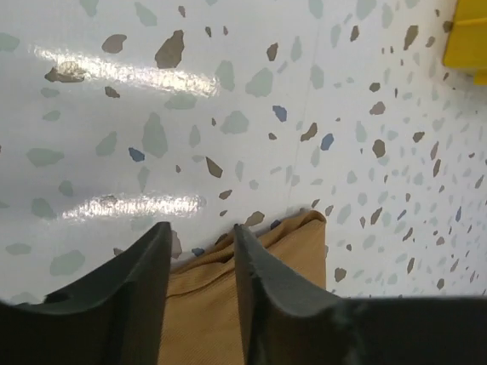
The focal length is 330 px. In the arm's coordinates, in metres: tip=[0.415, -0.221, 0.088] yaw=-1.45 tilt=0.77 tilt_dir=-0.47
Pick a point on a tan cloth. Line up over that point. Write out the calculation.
Tan cloth: pixel (202, 333)
Spot straight below the gripper: (152, 191)
Offset right in the image: about 0.028 m
Offset up in the image: about -0.105 m
Image right, in the arm's axes = (cos(yaw), sin(yaw)) = (cos(-1.45), sin(-1.45)) = (0.121, -0.993)
Image up, in the arm's axes = (-sin(yaw), cos(yaw)) = (0.993, 0.121)
Move = offset right * image right + offset up * image up = 0.028 * (0.121, -0.993) + (-0.105) * (0.993, 0.121) = (-0.101, -0.041) m
Goal = tip + move = (0.415, -0.221) + (-0.101, -0.041) = (0.314, -0.262) m
Length of the move = sqrt((-0.101)^2 + (-0.041)^2) = 0.109 m
Lined up before the move (within 0.02 m)? 0.109 >= 0.02, so no
